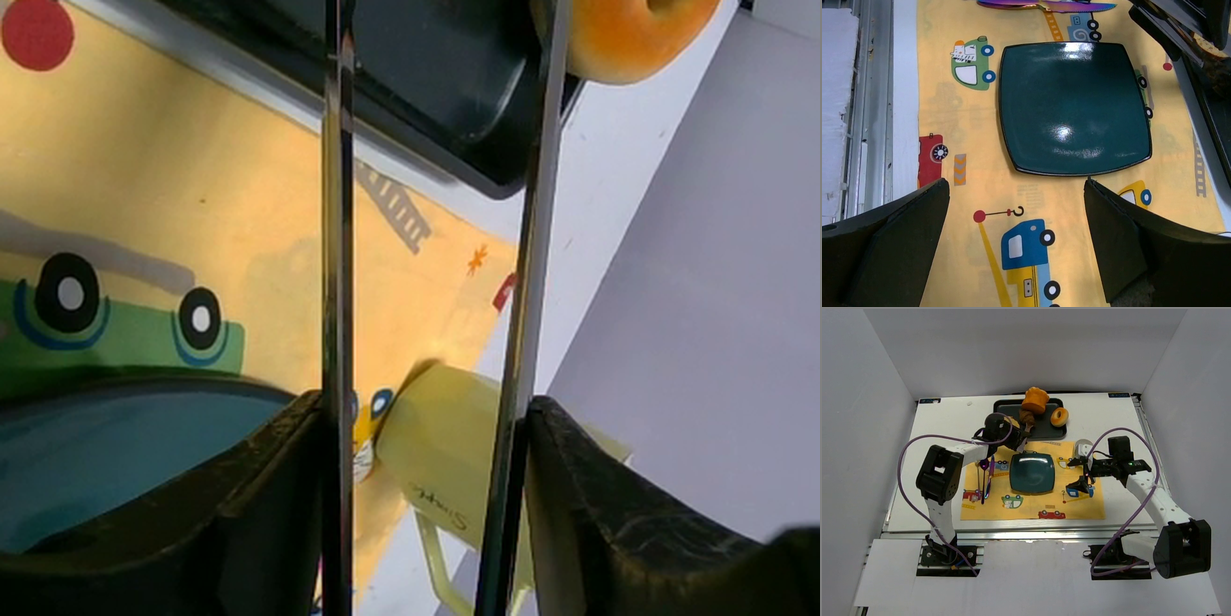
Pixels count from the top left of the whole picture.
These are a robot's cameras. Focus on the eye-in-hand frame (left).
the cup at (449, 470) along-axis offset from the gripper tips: 8.6 cm
